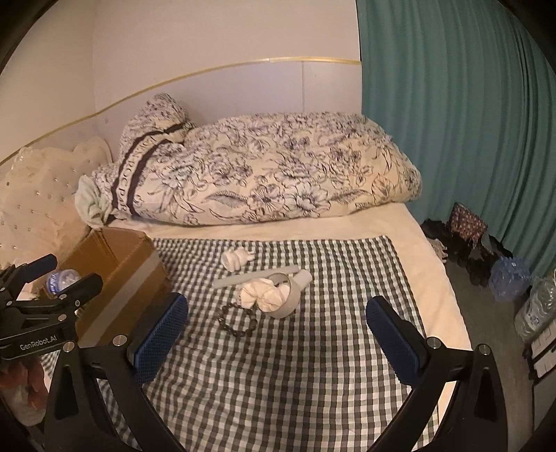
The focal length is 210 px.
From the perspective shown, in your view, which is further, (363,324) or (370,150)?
(370,150)

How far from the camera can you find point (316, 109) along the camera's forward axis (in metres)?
1.06

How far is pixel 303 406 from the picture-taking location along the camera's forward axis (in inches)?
9.37

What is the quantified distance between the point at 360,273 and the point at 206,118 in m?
1.26

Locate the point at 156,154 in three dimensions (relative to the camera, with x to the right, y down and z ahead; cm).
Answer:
(-42.4, -27.7, 62.9)

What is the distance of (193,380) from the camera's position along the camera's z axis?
0.28 metres

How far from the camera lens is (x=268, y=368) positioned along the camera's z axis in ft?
0.97

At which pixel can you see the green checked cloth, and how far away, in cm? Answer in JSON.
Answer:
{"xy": [330, 365], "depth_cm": 28.9}

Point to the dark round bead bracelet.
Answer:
[237,322]

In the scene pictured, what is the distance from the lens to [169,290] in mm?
438

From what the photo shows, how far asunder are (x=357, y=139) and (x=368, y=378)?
2.286 ft

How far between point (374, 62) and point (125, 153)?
134.0cm

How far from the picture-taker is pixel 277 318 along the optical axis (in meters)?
0.38

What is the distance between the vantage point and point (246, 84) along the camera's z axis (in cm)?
102.1

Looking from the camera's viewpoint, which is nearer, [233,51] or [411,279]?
[411,279]

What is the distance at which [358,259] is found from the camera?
0.47 m

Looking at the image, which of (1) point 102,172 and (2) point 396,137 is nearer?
(1) point 102,172

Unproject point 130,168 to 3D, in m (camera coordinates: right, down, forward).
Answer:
(-0.509, -0.227, 0.591)

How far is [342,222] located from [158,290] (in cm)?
51.1
